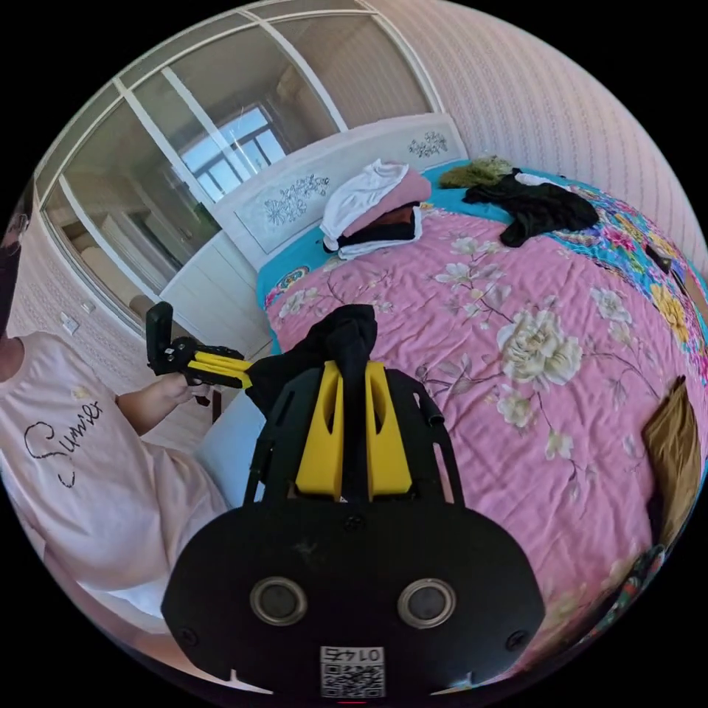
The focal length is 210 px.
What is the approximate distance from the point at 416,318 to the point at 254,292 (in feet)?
3.446

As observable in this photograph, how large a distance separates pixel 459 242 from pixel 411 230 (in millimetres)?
132

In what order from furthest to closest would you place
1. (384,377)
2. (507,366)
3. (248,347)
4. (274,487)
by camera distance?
(248,347), (507,366), (384,377), (274,487)

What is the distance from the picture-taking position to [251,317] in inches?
45.96

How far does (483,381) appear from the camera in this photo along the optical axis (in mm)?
259

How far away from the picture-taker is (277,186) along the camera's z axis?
0.706 m

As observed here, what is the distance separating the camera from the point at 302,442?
0.236 ft

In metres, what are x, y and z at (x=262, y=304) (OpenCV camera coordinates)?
(-0.386, -0.240, 0.782)

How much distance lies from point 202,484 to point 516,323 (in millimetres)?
586

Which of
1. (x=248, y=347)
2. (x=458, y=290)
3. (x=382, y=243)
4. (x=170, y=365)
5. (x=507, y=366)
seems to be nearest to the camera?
(x=170, y=365)

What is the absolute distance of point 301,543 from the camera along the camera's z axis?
0.039 metres

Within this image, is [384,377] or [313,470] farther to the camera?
[384,377]

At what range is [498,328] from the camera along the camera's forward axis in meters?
0.293

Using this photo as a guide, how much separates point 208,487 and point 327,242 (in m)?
0.609

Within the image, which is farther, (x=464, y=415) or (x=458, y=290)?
(x=458, y=290)

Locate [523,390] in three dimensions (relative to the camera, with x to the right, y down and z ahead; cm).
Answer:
(22.8, 3.8, 22.5)

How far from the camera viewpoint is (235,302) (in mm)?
1066

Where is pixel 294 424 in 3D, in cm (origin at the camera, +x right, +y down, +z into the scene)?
(-2.5, 2.5, 7.8)

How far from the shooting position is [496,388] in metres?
0.245

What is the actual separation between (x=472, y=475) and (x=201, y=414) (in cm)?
144.8

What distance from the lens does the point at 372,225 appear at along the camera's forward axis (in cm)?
48.0

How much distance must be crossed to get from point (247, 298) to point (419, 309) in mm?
1071

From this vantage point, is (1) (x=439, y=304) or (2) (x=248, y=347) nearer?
(1) (x=439, y=304)
